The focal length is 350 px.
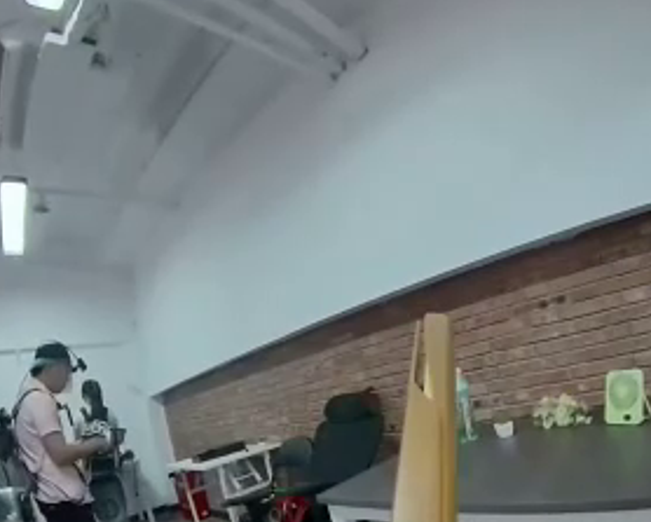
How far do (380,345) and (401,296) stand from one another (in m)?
0.292

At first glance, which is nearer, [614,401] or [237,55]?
[614,401]

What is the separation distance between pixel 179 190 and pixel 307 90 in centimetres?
192.8

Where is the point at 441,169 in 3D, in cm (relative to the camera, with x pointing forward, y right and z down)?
(152.5, 48.4, -41.5)

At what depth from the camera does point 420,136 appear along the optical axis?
163.2 centimetres

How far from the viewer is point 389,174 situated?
173.7 cm

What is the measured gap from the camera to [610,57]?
1.045m

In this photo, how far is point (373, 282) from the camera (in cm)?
172.9

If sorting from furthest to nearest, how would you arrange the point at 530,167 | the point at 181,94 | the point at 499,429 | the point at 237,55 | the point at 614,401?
the point at 181,94, the point at 237,55, the point at 530,167, the point at 499,429, the point at 614,401

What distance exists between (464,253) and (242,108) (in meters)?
2.186

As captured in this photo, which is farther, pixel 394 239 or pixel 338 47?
pixel 338 47

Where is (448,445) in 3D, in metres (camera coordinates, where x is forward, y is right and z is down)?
(0.097, 0.037, 0.058)

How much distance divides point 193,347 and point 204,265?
766 millimetres

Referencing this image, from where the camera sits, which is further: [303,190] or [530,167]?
[303,190]

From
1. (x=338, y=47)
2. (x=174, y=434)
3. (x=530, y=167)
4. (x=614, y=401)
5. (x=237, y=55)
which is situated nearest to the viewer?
(x=614, y=401)

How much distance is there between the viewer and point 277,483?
2.293 metres

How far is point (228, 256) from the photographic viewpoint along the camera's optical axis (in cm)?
282.2

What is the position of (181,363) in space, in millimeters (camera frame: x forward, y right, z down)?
(3486, -1465, 951)

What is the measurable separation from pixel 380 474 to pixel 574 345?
0.891 m

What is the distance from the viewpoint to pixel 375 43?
1959mm

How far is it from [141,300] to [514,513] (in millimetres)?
4887

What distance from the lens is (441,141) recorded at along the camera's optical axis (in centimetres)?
154.6

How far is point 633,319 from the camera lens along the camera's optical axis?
3.129 ft
